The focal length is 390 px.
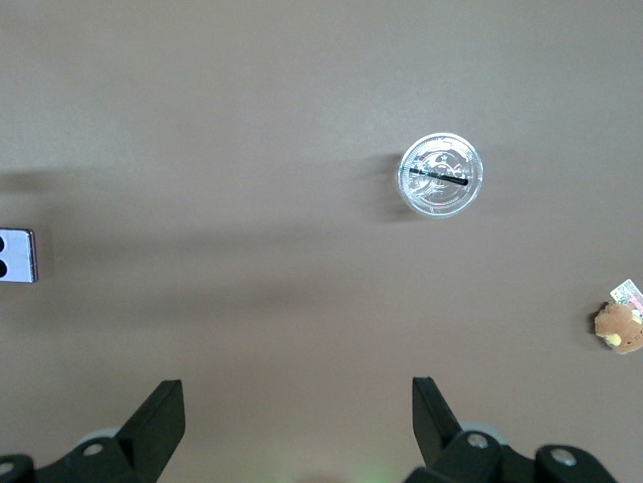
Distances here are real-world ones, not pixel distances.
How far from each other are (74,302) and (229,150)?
366 mm

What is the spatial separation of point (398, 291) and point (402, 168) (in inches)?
9.16

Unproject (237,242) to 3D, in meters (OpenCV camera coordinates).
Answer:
(-0.137, -0.002, 0.615)

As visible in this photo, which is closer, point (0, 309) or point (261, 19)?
point (261, 19)

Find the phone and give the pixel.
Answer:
(17, 257)

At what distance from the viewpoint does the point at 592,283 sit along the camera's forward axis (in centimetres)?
60.7

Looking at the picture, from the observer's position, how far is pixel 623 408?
25.39 inches

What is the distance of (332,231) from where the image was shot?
1.990ft

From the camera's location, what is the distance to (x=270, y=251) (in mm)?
615

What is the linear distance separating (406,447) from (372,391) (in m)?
0.123

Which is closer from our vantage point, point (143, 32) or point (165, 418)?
point (165, 418)

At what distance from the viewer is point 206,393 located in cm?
66.6

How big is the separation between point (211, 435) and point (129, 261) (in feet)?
1.099

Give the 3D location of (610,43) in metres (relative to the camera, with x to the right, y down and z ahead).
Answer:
(0.403, -0.280, 0.543)

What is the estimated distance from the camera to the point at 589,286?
60.8cm

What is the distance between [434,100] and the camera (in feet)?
1.854

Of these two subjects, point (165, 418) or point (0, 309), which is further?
point (0, 309)

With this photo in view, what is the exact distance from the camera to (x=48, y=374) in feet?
2.195
